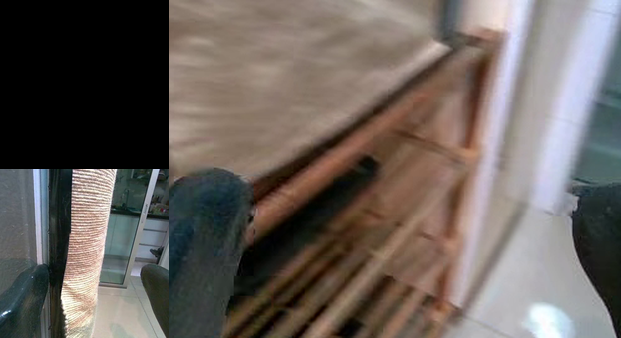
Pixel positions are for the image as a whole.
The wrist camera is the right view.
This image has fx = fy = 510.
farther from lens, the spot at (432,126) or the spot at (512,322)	the spot at (512,322)
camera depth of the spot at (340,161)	42.5 cm
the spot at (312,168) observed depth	40.2 cm
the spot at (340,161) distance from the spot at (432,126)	38.2 cm
